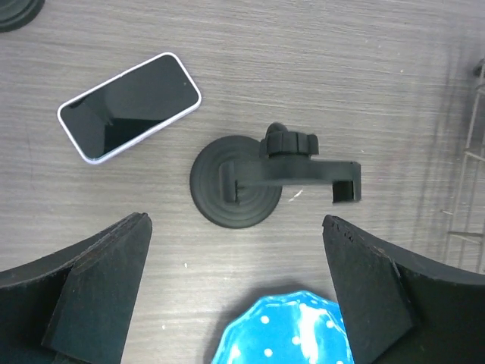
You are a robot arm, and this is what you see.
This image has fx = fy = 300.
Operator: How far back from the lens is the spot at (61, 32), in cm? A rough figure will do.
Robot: 34 cm
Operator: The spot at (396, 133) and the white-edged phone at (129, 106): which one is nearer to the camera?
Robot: the white-edged phone at (129, 106)
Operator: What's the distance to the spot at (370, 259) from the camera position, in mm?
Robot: 96 mm
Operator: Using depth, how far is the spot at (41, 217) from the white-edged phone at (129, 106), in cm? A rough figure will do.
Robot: 16 cm
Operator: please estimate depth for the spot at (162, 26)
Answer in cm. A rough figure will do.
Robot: 36 cm
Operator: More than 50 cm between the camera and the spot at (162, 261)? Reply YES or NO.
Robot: NO
